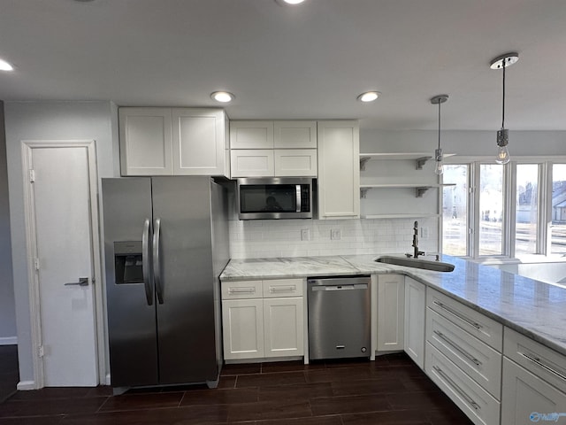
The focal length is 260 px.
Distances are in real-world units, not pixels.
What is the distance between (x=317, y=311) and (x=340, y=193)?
3.96 ft

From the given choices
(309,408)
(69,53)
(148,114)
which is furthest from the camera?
(148,114)

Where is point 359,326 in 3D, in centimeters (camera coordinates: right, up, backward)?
(71, -106, -242)

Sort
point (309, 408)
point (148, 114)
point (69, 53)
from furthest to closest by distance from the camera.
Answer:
1. point (148, 114)
2. point (309, 408)
3. point (69, 53)

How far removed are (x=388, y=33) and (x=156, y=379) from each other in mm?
2839

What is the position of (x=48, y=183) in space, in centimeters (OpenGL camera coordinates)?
(-193, 24, -214)

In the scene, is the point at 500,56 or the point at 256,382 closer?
the point at 500,56

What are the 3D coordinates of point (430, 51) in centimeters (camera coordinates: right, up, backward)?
(84, 92, -148)

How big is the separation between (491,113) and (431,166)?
767mm

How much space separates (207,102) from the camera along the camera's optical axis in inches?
87.3

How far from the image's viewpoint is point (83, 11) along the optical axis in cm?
114

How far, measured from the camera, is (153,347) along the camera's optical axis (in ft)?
6.84

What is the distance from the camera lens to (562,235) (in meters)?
3.32

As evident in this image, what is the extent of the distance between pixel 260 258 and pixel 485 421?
2.20 metres

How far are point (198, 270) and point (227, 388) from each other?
1.01m

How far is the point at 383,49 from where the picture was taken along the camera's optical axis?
4.77ft

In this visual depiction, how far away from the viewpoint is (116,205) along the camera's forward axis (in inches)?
79.4

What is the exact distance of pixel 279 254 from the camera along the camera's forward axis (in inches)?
120

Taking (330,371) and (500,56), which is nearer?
(500,56)

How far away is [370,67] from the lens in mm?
1662

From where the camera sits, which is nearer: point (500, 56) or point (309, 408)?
point (500, 56)

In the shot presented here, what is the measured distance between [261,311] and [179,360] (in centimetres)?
76

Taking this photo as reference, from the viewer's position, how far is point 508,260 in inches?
127
